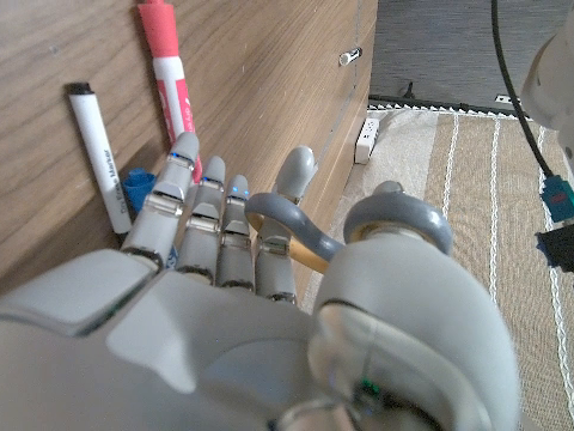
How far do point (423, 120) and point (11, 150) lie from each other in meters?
1.035

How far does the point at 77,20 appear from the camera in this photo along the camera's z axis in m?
0.125

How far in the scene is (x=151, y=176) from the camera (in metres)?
0.167

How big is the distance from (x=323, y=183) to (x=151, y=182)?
0.468 metres

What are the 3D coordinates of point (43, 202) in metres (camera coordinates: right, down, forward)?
(-0.118, -0.005, 0.126)

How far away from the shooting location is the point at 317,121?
46.8cm

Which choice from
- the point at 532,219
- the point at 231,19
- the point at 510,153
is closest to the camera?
the point at 231,19

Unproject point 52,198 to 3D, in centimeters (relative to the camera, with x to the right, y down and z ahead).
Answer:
(-11.6, -0.8, 12.9)

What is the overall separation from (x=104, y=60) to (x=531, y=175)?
95.4 centimetres

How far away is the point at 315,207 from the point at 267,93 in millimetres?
305

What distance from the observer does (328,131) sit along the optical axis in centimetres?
54.4

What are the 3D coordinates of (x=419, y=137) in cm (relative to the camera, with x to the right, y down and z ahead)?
(42.7, -23.3, 87.9)

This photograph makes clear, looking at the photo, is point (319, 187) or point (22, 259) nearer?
point (22, 259)

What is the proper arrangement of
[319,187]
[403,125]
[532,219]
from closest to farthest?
1. [319,187]
2. [532,219]
3. [403,125]

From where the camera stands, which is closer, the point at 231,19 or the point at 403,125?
the point at 231,19

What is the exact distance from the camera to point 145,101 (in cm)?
16.5

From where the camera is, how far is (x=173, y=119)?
0.173 metres

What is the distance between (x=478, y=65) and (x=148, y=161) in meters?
2.157

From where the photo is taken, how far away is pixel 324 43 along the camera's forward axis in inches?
16.86

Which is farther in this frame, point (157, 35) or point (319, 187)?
point (319, 187)

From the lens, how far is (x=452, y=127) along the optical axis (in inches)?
34.64

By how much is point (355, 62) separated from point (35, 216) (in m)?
0.668

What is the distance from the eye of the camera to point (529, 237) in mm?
631
